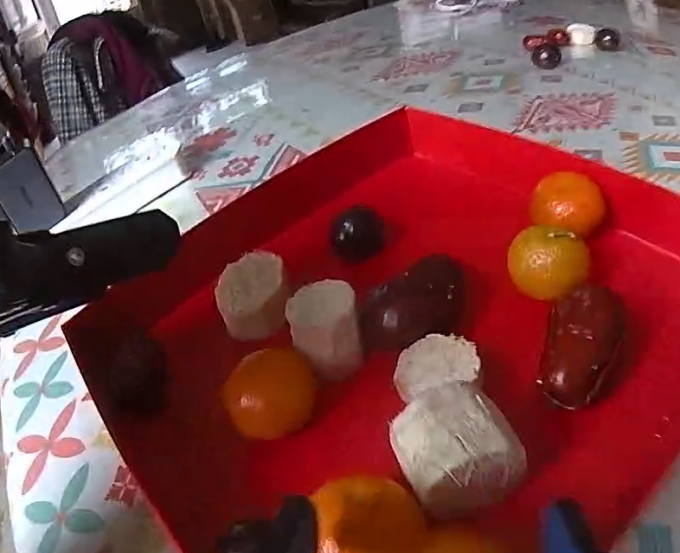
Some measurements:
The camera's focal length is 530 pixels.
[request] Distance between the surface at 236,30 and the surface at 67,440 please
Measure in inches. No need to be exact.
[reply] I get 182 inches.
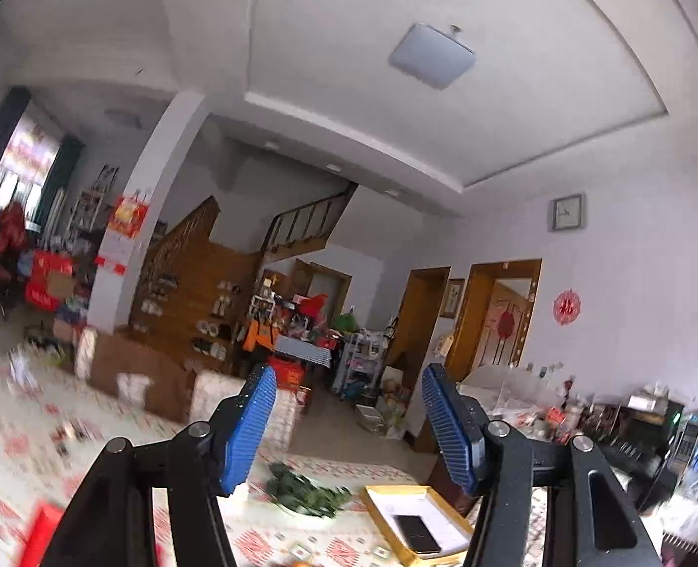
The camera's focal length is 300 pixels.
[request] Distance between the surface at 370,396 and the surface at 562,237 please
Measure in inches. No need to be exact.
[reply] I get 123 inches.
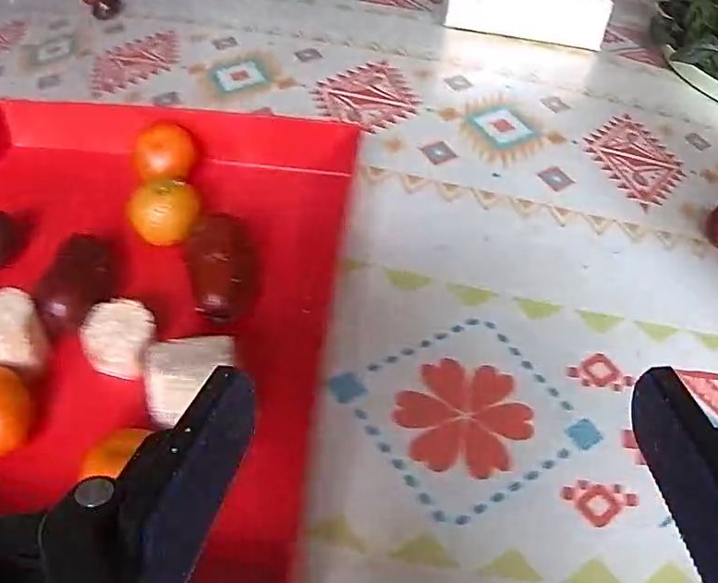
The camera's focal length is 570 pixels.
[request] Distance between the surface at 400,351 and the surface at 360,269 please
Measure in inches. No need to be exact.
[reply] I get 2 inches.
